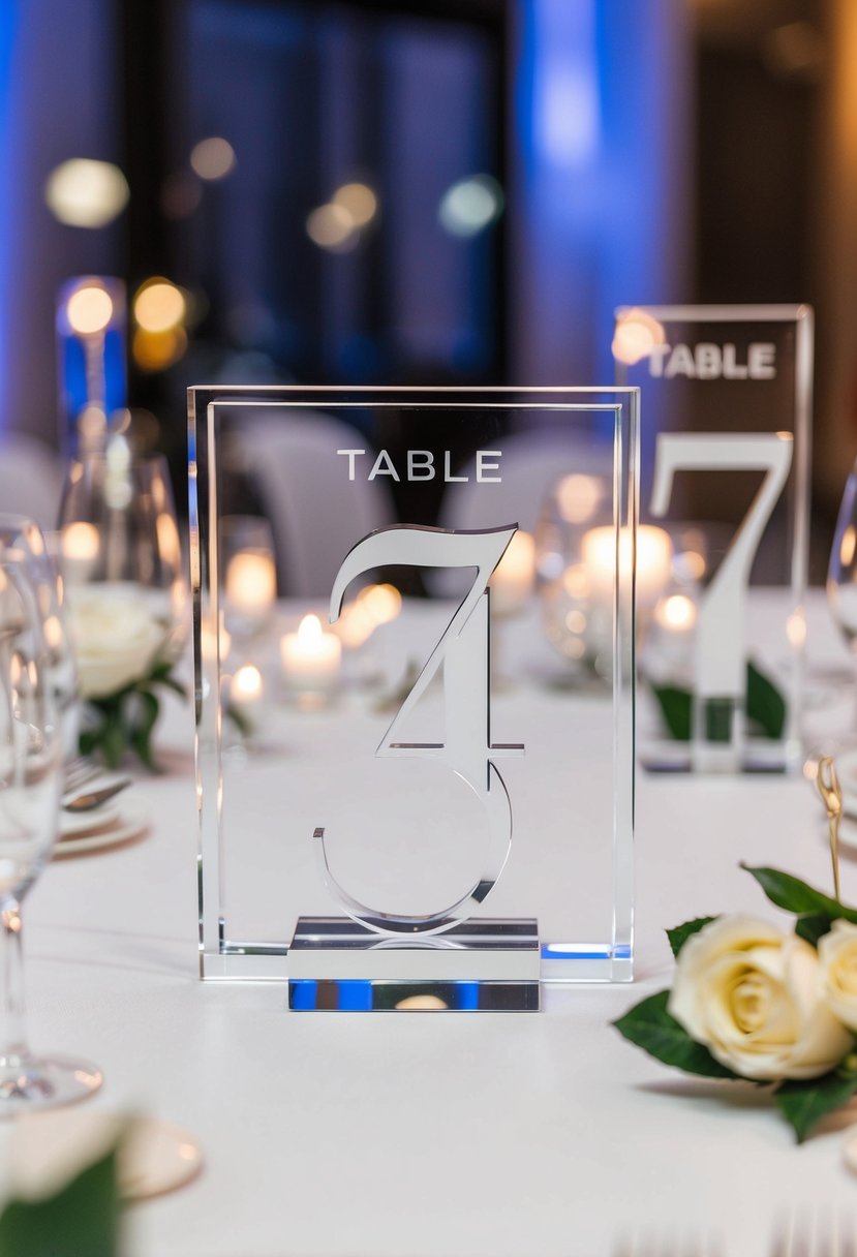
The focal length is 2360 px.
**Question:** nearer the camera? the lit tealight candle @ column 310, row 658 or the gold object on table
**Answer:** the gold object on table

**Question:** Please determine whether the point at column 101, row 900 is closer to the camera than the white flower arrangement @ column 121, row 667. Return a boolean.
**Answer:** true

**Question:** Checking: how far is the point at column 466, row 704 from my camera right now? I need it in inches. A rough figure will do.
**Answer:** 37 inches

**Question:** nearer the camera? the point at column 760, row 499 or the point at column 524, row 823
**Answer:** the point at column 524, row 823

